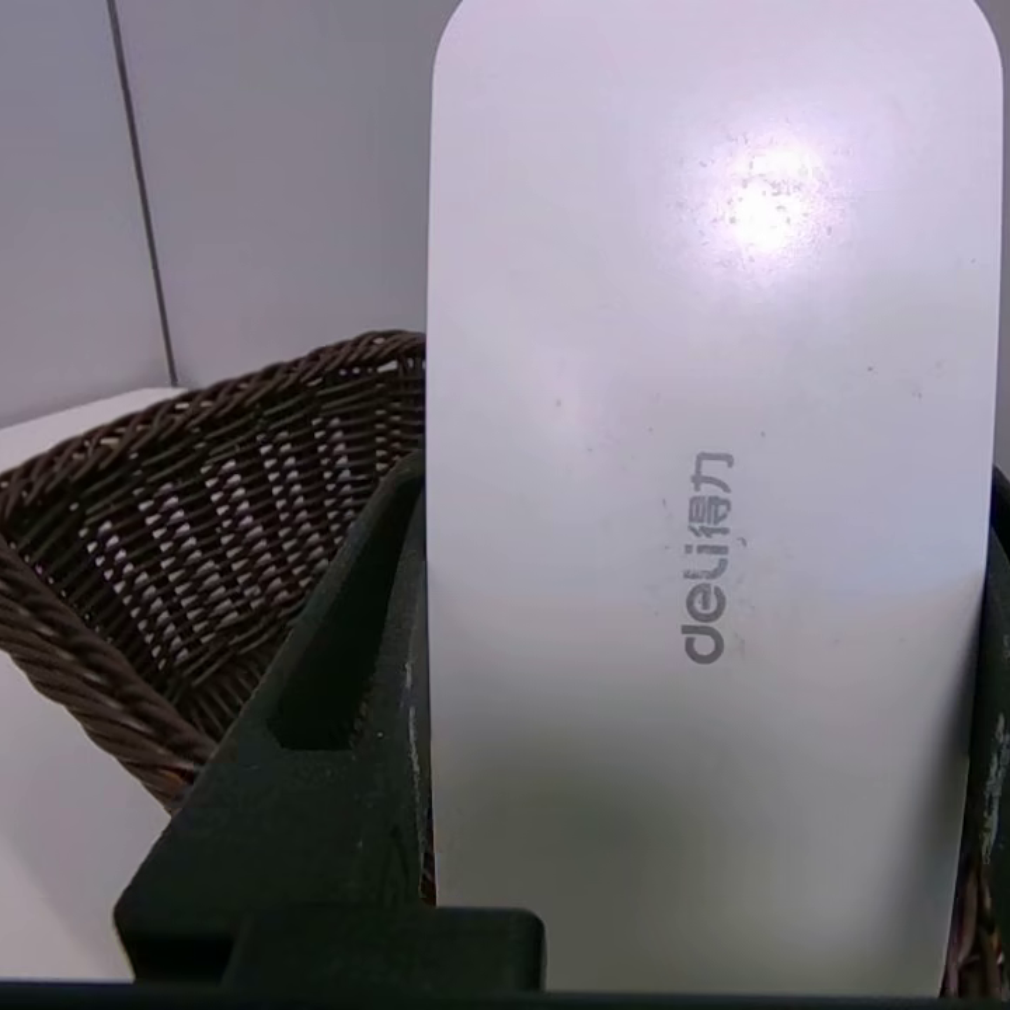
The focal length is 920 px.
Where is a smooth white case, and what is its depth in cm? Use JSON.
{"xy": [718, 159], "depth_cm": 10.2}
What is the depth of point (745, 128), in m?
0.102
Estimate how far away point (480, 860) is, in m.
0.110
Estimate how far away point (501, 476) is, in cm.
10.5
